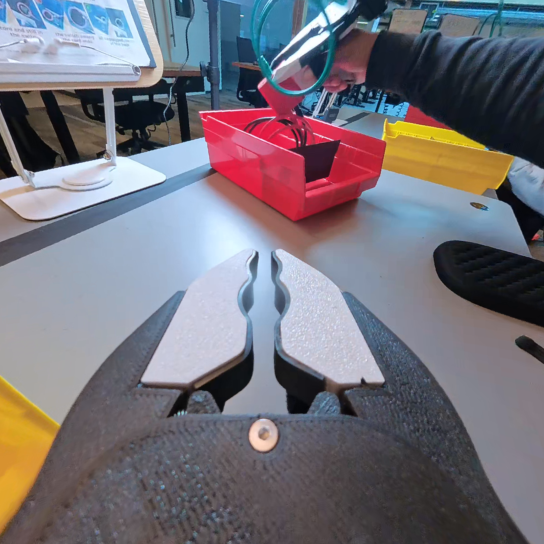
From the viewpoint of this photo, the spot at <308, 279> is 10.2 cm away.
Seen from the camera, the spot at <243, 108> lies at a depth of 441.3 cm.
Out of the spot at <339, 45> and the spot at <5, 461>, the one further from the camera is the spot at <339, 45>.
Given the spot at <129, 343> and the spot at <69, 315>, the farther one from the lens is the spot at <69, 315>.
